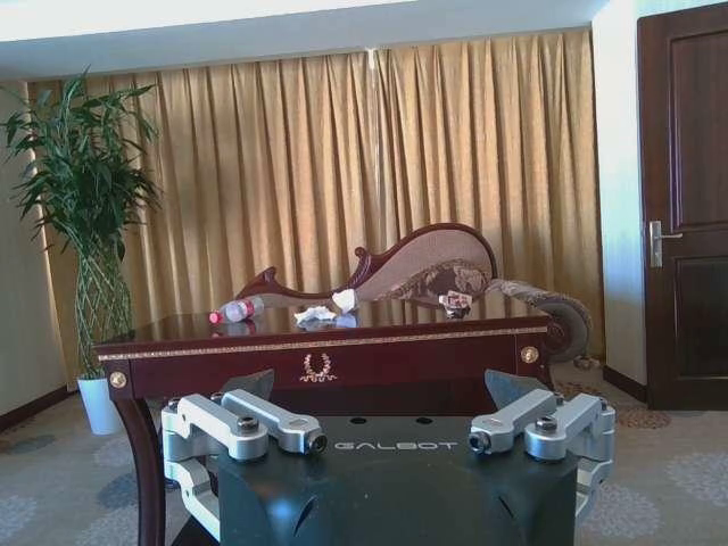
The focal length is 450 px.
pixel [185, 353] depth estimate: 1173 millimetres.
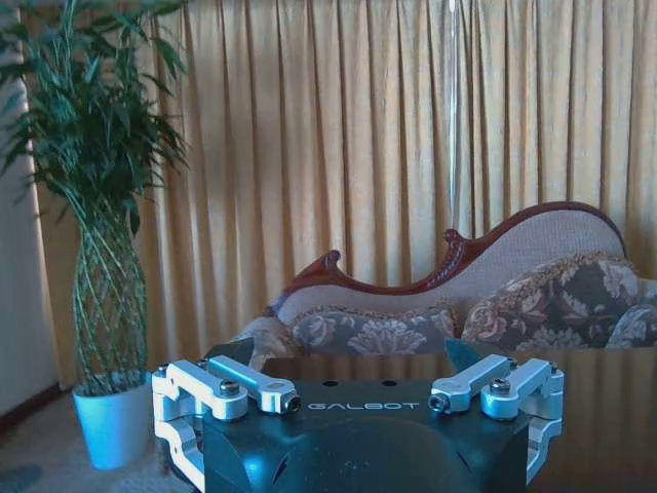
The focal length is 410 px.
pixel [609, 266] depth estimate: 1623 millimetres.
